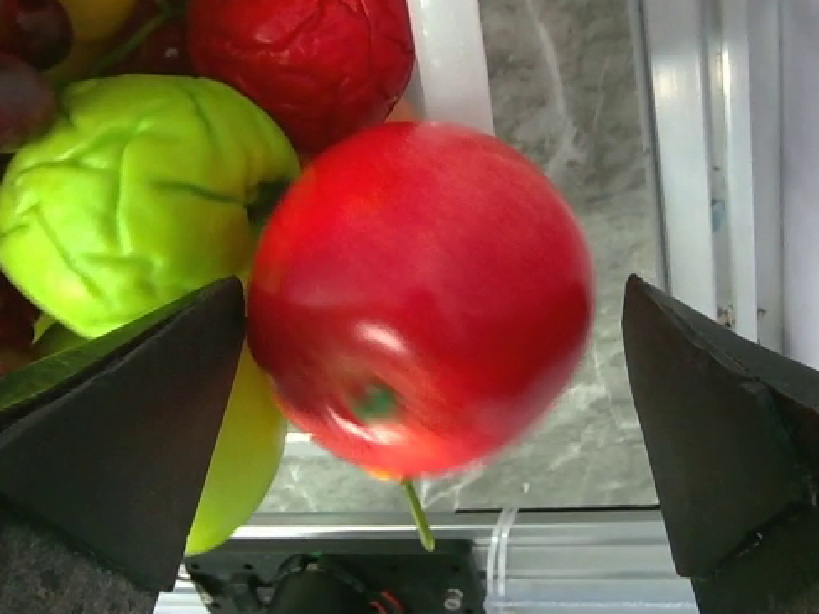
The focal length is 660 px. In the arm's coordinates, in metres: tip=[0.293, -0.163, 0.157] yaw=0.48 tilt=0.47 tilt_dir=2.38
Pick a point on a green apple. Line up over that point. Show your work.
Green apple: pixel (140, 200)
Where the gripper would land: (428, 294)
Offset right in the picture ≈ -0.058 m
Offset up in the picture ≈ 0.025 m
Picture right, in the arm's axes = (cos(yaw), sin(yaw)) = (cos(0.48), sin(0.48)) = (0.887, 0.462)
Picture up, in the arm's axes = (-sin(yaw), cos(yaw)) = (-0.462, 0.887)
Move = offset right × picture right + offset up × picture up = -0.058 × (0.887, 0.462) + 0.025 × (-0.462, 0.887) = (-0.063, -0.005) m
Target = tip + move = (0.293, -0.163) + (-0.063, -0.005) = (0.230, -0.168) m
Distance to move = √((-0.063)² + (-0.005)²) = 0.063 m
Lined up before the move (within 0.02 m)? 0.063 ≥ 0.02, so no
